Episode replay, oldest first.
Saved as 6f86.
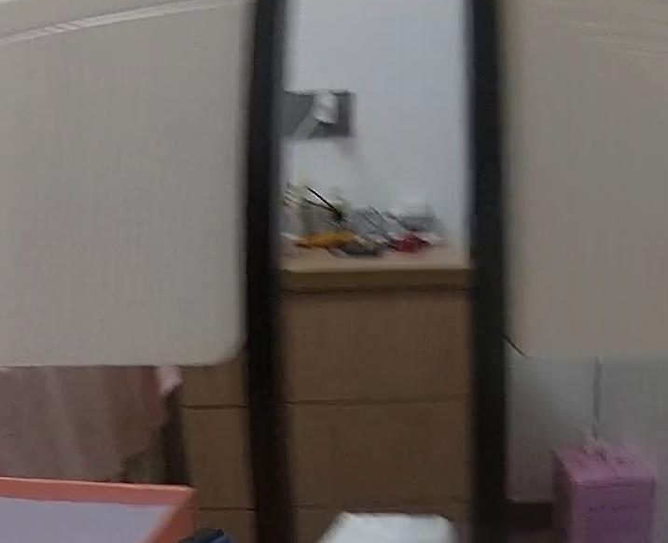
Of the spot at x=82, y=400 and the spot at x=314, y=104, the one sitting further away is the spot at x=314, y=104.
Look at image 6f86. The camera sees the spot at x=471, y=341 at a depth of 15.7 inches.
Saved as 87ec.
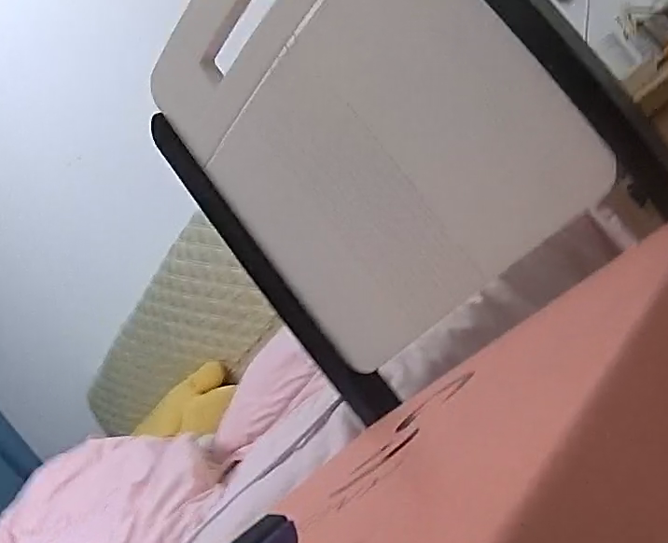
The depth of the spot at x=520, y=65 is 15.7 inches.
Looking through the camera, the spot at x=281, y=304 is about 23.6 inches away.
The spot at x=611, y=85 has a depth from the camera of 14.6 inches.
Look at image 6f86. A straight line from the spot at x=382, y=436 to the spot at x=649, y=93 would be 23.6 inches long.
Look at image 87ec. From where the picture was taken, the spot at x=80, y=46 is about 72.0 inches away.
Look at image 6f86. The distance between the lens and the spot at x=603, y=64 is 15.6 inches.
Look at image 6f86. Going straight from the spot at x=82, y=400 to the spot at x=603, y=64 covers 28.1 inches.
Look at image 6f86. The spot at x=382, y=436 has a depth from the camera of 34.6 inches.
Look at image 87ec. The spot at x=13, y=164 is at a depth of 86.7 inches.
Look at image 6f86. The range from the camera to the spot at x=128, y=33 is 17.2 inches.
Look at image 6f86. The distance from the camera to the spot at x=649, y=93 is 15.5 inches.
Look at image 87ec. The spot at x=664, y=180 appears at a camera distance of 14.2 inches.
